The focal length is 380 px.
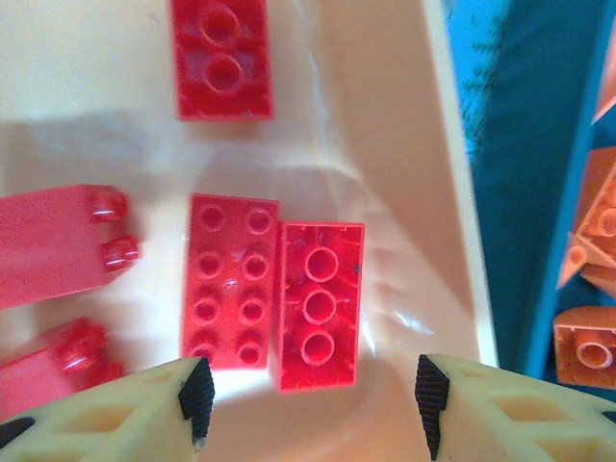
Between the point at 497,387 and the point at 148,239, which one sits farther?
the point at 148,239

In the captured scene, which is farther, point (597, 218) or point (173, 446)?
point (597, 218)

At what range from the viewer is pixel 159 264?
0.478ft

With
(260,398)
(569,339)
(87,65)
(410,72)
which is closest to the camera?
(410,72)

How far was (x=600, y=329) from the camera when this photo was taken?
180mm

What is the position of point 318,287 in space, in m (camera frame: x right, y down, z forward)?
(0.003, 0.021, 0.137)

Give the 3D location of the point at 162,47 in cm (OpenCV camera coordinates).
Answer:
(-5.5, -6.8, 13.9)

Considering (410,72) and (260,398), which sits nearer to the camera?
(410,72)

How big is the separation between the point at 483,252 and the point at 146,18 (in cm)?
15.9

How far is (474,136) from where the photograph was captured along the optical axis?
6.98 inches

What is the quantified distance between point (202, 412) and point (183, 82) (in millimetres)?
97

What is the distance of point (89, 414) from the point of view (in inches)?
2.63

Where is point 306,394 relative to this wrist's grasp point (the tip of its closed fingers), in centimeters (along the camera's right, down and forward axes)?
(-0.3, 3.7, 7.2)

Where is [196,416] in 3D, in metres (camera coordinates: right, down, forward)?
(-0.025, 0.040, 0.081)

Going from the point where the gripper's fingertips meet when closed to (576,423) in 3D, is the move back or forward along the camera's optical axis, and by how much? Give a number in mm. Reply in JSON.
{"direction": "back", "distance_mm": 33}

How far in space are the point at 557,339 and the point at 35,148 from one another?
0.243 meters

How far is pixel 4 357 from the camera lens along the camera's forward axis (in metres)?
0.133

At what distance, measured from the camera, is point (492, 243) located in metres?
0.150

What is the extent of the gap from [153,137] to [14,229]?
0.183 feet

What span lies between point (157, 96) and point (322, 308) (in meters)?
0.100

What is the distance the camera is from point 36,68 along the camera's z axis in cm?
12.9

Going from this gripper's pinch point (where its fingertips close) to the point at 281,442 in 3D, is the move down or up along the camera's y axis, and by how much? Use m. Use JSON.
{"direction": "down", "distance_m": 0.058}

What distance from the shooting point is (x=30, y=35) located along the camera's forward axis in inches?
5.03

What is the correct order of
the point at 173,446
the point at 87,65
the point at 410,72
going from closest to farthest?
the point at 173,446 → the point at 410,72 → the point at 87,65

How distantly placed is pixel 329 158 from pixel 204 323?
0.260 feet

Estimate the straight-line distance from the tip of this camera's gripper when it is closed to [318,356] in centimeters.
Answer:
4.5

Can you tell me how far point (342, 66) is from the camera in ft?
0.444
